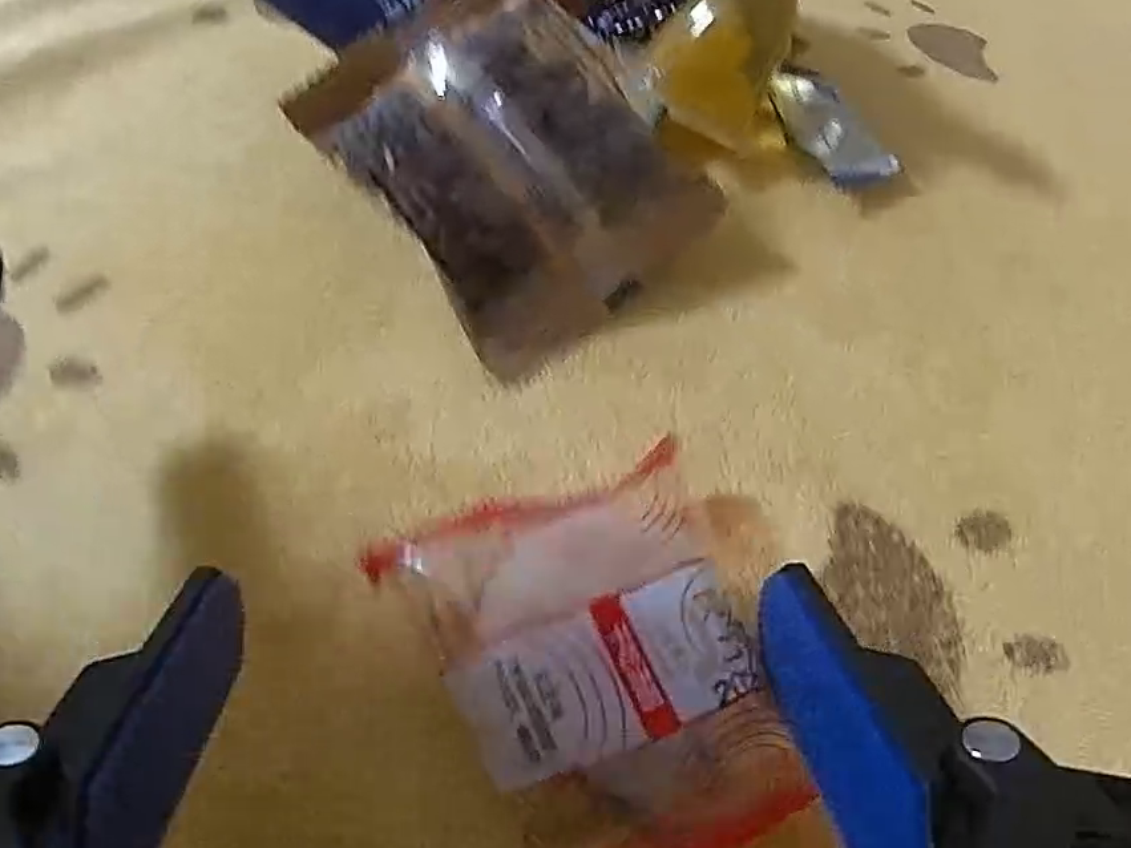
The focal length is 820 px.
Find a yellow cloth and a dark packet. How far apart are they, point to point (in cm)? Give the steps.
Yellow cloth: pixel (1067, 403), depth ≈ 15.4 cm
Dark packet: pixel (484, 116), depth ≈ 16.4 cm
Difference across the image ≈ 14.7 cm
Depth difference = 16.4 - 15.4 = 1.0 cm
Straight-line distance = √(difference across the image² + depth difference²) = √(14.7² + 1.0²) = 14.7 cm
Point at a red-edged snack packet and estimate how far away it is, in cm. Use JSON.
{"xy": [602, 667], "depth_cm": 10.5}
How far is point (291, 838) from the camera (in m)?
0.11
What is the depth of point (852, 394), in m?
0.16
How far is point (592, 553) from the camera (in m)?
0.11
